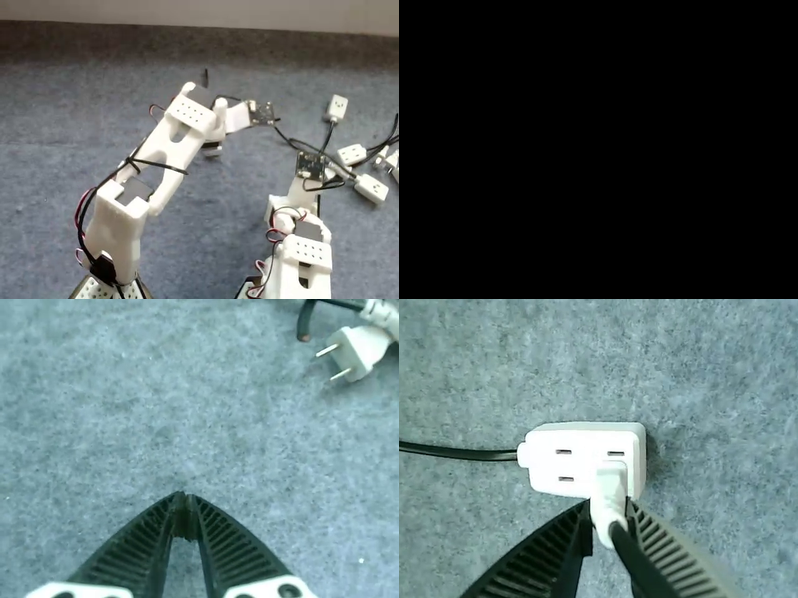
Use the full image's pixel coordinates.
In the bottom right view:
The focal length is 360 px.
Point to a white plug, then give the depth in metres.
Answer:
(610, 489), 0.128 metres

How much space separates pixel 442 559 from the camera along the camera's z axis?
20.4 centimetres

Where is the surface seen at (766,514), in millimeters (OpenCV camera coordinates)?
(74, 29, 156)

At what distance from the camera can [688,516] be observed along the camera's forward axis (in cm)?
16.4

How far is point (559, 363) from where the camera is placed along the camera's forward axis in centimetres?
15.5

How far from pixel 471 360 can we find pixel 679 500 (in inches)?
4.45

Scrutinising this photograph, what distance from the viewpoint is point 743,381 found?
0.463 ft

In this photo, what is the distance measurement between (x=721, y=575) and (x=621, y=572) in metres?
0.101

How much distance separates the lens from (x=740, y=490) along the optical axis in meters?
0.155

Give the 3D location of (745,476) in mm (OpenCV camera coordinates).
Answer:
(63, 12, 153)

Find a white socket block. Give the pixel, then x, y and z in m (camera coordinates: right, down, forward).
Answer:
(575, 456), at (-0.009, 0.003, 0.149)

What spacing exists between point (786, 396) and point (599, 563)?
0.381ft

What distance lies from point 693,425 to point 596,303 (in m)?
0.063

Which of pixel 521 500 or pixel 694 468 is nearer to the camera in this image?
pixel 694 468

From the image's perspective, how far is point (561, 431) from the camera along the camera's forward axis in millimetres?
150

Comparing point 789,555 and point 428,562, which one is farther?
point 428,562

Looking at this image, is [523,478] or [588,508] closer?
[588,508]

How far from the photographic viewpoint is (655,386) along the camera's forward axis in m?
0.149

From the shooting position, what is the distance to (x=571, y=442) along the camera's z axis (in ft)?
0.486
